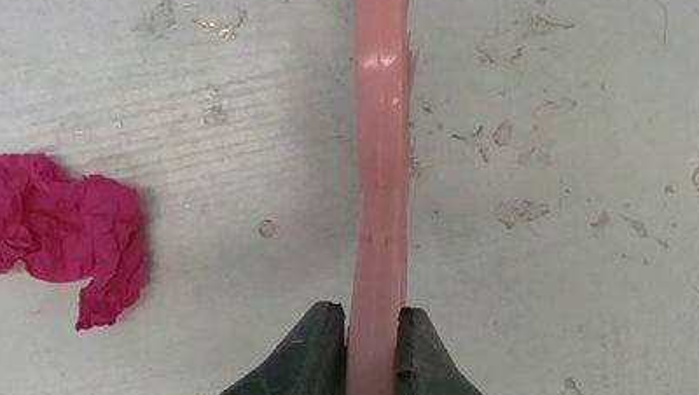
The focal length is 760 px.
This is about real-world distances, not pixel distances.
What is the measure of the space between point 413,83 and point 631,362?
0.15 m

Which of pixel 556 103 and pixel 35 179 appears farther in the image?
pixel 556 103

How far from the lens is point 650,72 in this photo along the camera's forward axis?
30.8 cm

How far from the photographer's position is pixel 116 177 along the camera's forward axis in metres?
0.28

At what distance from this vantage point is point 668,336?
310 mm

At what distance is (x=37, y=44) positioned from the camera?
0.28 metres

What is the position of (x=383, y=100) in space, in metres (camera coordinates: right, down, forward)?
(0.007, -0.020, 0.155)

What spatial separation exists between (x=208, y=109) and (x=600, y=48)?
0.519 ft

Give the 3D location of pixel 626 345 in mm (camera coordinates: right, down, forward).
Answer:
(117, 62, 308)

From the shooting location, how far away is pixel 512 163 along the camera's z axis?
302 mm

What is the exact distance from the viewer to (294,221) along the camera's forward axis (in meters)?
0.29

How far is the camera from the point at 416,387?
97 millimetres

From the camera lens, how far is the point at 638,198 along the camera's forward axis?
0.31 meters

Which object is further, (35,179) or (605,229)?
(605,229)

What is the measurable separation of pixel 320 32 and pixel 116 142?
0.09 m

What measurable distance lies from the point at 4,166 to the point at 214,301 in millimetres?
87

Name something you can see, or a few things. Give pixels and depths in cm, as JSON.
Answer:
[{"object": "magenta scrap", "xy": [34, 231], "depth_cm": 27.2}, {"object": "pink brush", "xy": [381, 103], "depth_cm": 15.5}]
